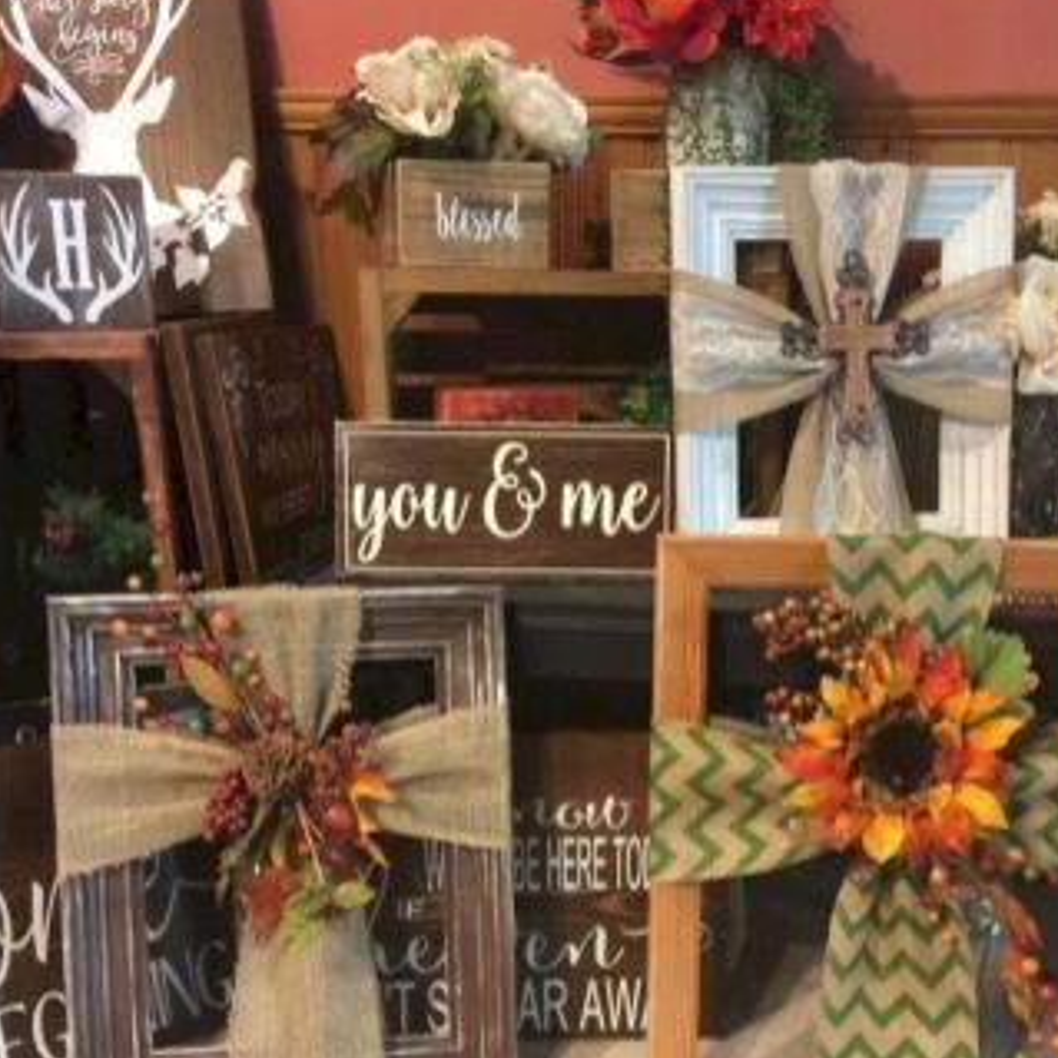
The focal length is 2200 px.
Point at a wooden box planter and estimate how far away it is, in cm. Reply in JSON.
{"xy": [469, 213], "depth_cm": 209.1}
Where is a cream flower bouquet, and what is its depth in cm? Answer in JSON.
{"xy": [446, 117], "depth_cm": 206.6}
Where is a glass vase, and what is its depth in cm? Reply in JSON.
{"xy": [1043, 459], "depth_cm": 212.6}
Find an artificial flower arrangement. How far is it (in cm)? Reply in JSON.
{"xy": [923, 777], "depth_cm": 190.7}
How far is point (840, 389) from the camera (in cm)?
203.5
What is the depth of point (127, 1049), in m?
2.000
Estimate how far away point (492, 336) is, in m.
2.373
